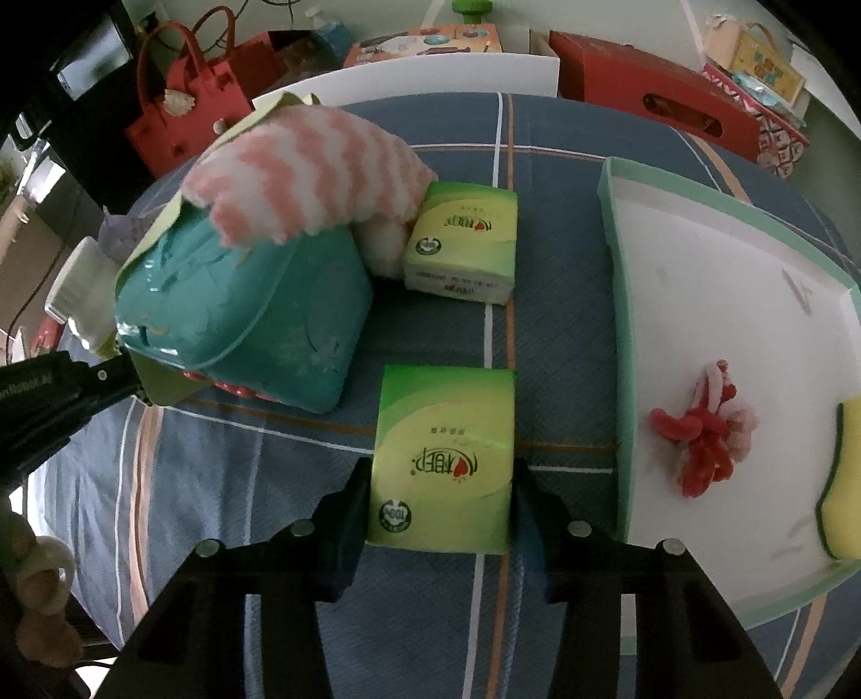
1. If you numbered the pink-and-white striped fluffy sock at column 309, row 171 and the green tissue pack at column 444, row 452 from left to right, which would get number 1: the pink-and-white striped fluffy sock at column 309, row 171 or the green tissue pack at column 444, row 452?
1) the green tissue pack 2) the pink-and-white striped fluffy sock
2
2. If the teal plastic container at column 270, row 319 were pushed to the left in the image, would it end up nearer the photo's centre?
1) yes 2) no
2
3. To move the view from the pink-and-white striped fluffy sock at column 309, row 171 over to the green tissue pack at column 444, row 452, should the frame pan right or left?
1) left 2) right
2
4. To shove the teal plastic container at column 270, row 319 toward the middle of the image, which side of it do you press on, right or left?
1) left 2) right
1
5. When painting this scene from back to front, would the green tissue pack at column 444, row 452 be painted before the pink-and-white striped fluffy sock at column 309, row 171?
1) yes 2) no
1
